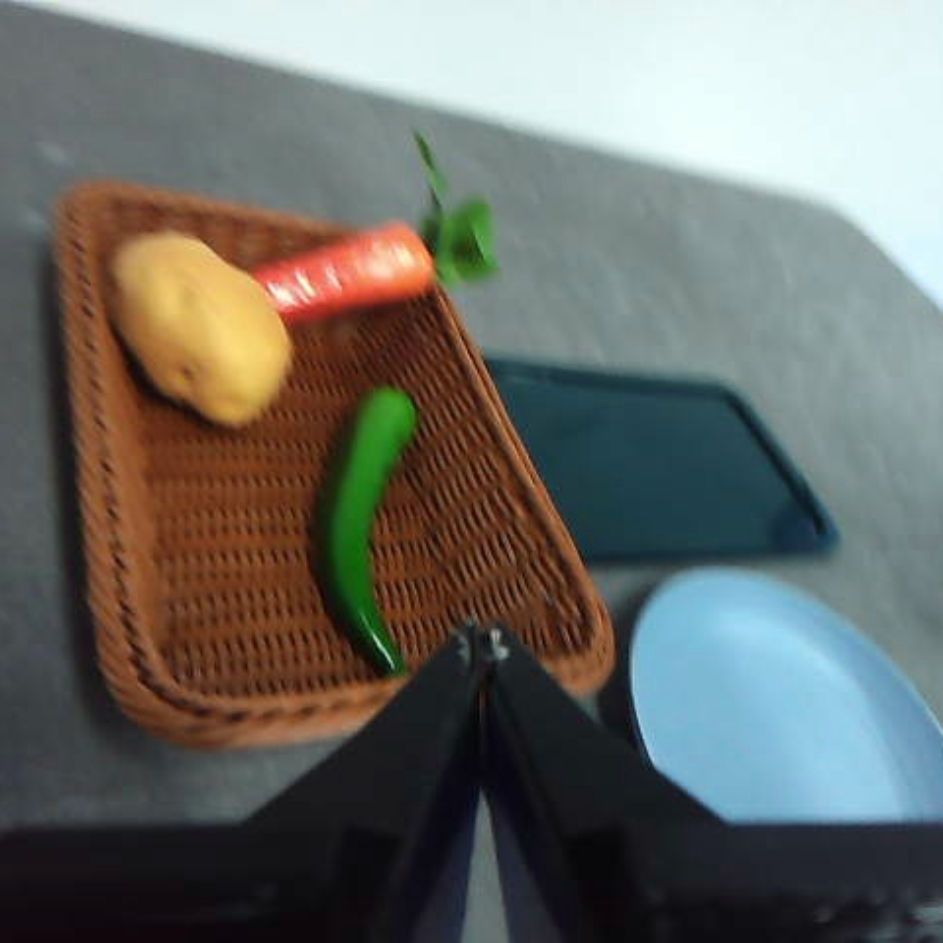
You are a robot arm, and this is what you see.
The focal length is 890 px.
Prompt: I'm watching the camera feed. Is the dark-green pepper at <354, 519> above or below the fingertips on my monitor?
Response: In the image, the dark-green pepper at <354, 519> is above the fingertips.

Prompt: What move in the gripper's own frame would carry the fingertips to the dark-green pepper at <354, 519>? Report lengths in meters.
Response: Go 0.055 meters left, 0.082 meters down and 0.238 meters forward.

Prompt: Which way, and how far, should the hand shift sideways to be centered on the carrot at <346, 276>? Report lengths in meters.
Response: Close to 0.069 meters left.

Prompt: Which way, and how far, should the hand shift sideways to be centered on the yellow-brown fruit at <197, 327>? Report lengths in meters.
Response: Close to 0.120 meters left.

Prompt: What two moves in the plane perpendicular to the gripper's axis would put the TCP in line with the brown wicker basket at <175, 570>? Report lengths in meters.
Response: Go 0.122 meters left and 0.090 meters down.

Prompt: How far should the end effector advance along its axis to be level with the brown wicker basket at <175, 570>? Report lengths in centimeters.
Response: It's 20.5 centimeters.

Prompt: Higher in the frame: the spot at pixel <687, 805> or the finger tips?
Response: The finger tips are higher in the frame.

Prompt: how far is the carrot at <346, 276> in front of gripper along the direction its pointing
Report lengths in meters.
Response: Approx. 0.347 meters.

